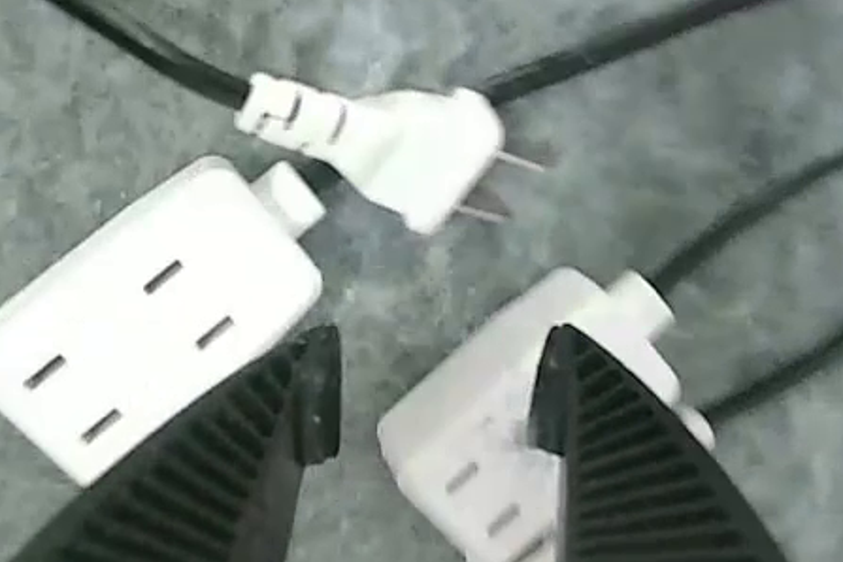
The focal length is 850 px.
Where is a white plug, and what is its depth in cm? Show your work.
Position in the image: (193, 281)
Edge pixels: (9, 419), (311, 193)
Size in pixels = √((311 - 9)² + (419 - 193)²) = 377 px
Physical size ≈ 5.7 cm
Distance = focal length × physical size / size in pixels = 850 × 5.7 / 377 = 12.9 cm
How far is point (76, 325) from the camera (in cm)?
13.0
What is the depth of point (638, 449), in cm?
10.1
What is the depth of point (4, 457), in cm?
15.1
